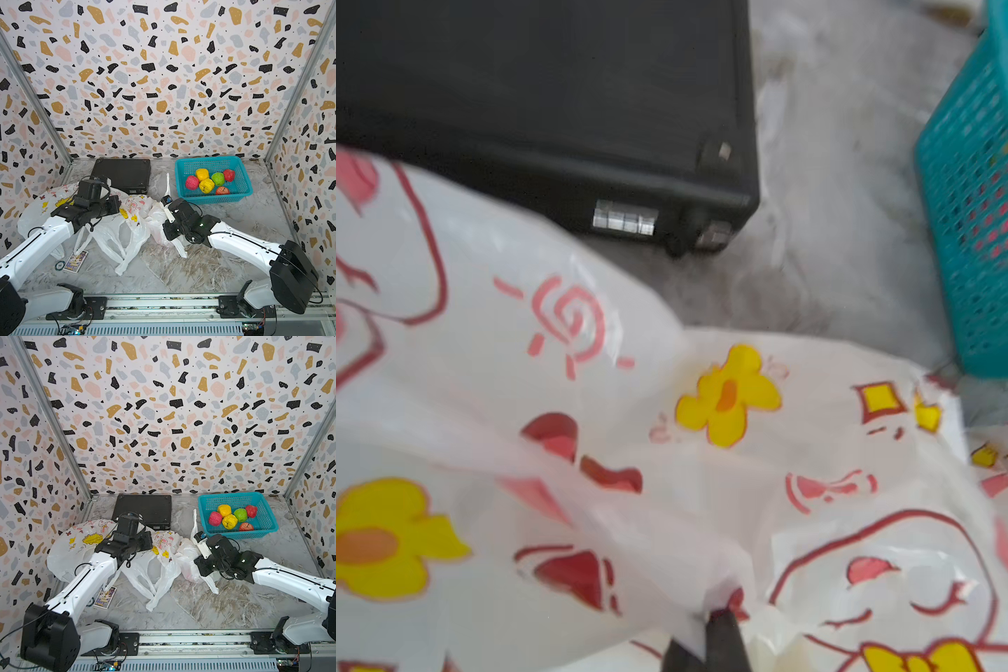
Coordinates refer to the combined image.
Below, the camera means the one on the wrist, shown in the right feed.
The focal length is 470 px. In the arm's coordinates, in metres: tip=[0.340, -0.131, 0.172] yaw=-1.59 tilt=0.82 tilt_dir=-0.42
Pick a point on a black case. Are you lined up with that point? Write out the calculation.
Black case: at (452, 60)
Going straight down, the gripper lands at: (613, 567)
Gap right in the picture ~ -0.081 m
Gap up in the picture ~ 0.194 m
Picture right, in the arm's axes = (cos(yaw), sin(yaw)) = (cos(-1.59), sin(-1.59)) = (-0.019, -1.000)
Picture up, in the arm's axes = (-sin(yaw), cos(yaw)) = (1.000, -0.019)
Move = gap right * picture right + gap up * picture up = -0.081 * (-0.019, -1.000) + 0.194 * (1.000, -0.019) = (0.196, 0.077) m
Goal = tip + move = (0.340, -0.131) + (0.196, 0.077) = (0.536, -0.054) m
Distance to move = sqrt(0.196**2 + 0.077**2) = 0.211 m
Lined up (within 0.02 m)? 0.211 >= 0.02, so no
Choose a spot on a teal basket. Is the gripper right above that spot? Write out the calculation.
Teal basket: at (983, 234)
Going straight down, the gripper lands at: (613, 567)
Gap right in the picture ~ 0.236 m
Gap up in the picture ~ 0.183 m
Picture right, in the arm's axes = (cos(yaw), sin(yaw)) = (cos(-1.59), sin(-1.59)) = (-0.019, -1.000)
Picture up, in the arm's axes = (-sin(yaw), cos(yaw)) = (1.000, -0.019)
Move = gap right * picture right + gap up * picture up = 0.236 * (-0.019, -1.000) + 0.183 * (1.000, -0.019) = (0.179, -0.239) m
Goal = tip + move = (0.340, -0.131) + (0.179, -0.239) = (0.519, -0.370) m
Distance to move = sqrt(0.179**2 + (-0.239)**2) = 0.299 m
Lined up (within 0.02 m)? 0.299 >= 0.02, so no
